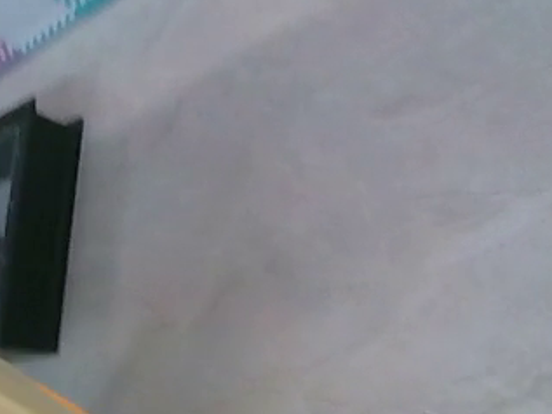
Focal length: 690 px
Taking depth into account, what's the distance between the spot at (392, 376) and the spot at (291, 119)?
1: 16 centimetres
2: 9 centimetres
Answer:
1
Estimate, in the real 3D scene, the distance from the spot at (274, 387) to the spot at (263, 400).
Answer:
1 centimetre
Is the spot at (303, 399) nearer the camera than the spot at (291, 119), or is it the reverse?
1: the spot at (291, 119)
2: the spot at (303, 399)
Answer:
2
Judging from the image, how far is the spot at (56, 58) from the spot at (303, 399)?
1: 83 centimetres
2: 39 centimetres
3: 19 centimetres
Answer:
2
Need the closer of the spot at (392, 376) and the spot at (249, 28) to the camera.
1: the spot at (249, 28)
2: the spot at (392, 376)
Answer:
2
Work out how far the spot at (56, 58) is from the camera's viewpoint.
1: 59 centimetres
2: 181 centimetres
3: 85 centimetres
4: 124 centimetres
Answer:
1
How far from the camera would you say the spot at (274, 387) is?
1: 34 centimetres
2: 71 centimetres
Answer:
1
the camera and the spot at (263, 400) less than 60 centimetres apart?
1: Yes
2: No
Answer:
1
